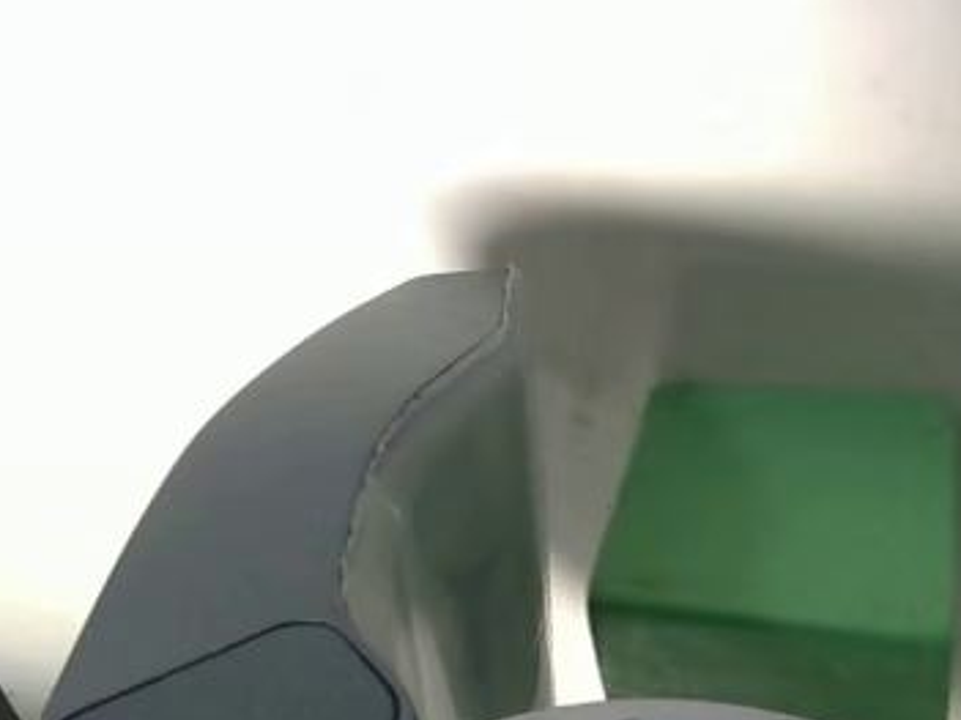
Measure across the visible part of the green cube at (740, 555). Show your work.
Actual size ≈ 3.9 cm
Edge pixels: (603, 548), (953, 566)
Size in the image = √((953 - 603)² + (566 - 548)²) = 350 px
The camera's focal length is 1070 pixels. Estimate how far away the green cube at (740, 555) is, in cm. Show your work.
Distance from the camera = focal length × actual size / size in the image = 1070 × 3.9 / 350 = 11.9 cm
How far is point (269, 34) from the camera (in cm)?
13.5
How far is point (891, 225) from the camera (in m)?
0.13
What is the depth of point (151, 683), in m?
0.07
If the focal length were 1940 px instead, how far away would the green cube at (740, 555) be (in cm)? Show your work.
Distance from the camera = focal length × actual size / size in the image = 1940 × 3.9 / 350 = 21.6 cm
